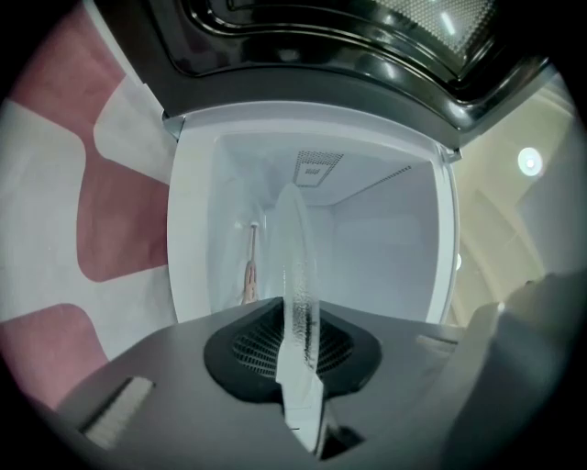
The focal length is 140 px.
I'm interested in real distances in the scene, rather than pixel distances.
The vector from the spot at (291, 110) to the spot at (179, 301) has a length of 5.6 in.
Of the spot at (296, 335) and the spot at (337, 346), the more distant from the viewpoint is the spot at (296, 335).
The range from the camera to the spot at (288, 136) is 3.1 in.
Going straight from the spot at (288, 136) to the spot at (240, 155) covers 1.7 in.
The image puts the spot at (179, 301) at a depth of 2.9 in.
In this photo, of the spot at (413, 297) and the spot at (291, 110), the more distant one is the spot at (413, 297).
The z-distance from the camera to the spot at (240, 155) is 3.9 in.
The direct distance between the spot at (337, 346) and the spot at (413, 297) works out to 4.1 in.
